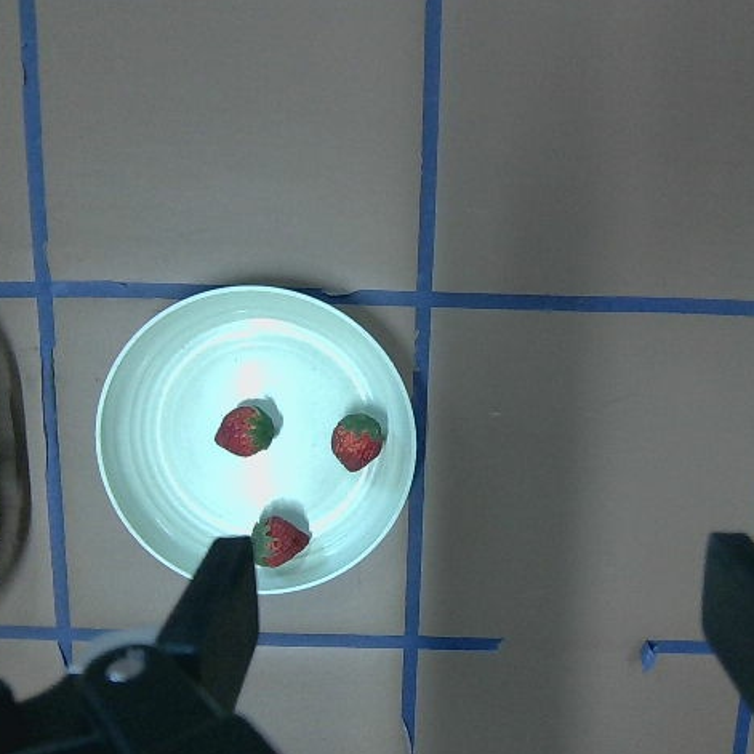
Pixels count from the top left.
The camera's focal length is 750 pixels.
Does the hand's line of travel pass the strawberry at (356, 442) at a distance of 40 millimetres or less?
No.
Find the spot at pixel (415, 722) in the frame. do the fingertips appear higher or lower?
Higher.
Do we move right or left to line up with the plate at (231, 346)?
Left.
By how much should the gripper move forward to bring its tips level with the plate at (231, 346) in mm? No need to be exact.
310 millimetres.
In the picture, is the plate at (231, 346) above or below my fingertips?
Above.
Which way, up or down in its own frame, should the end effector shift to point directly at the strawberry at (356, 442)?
Down.
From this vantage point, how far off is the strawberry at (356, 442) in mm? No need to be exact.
456 millimetres.
